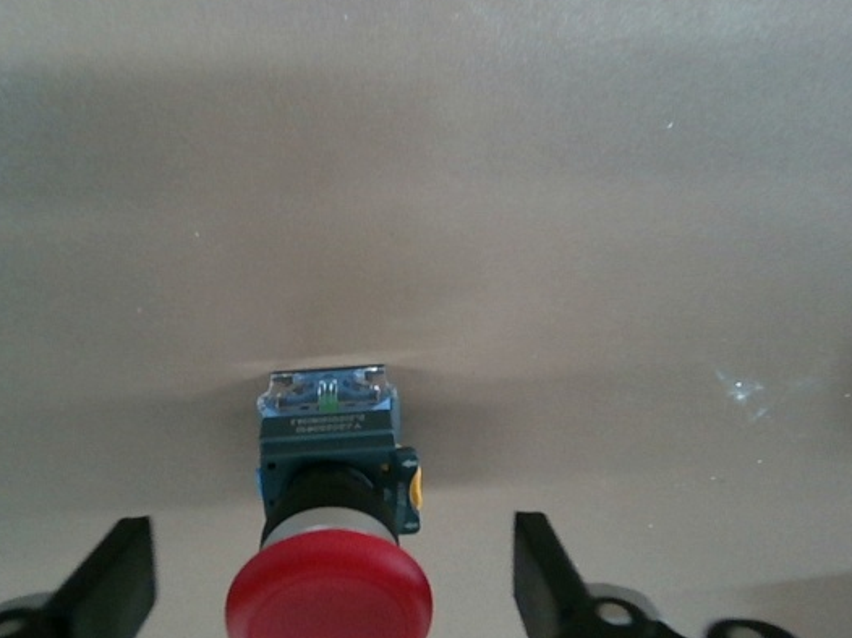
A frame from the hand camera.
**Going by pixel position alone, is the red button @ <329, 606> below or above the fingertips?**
Below.

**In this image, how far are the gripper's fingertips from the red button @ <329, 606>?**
About 0.052 m.

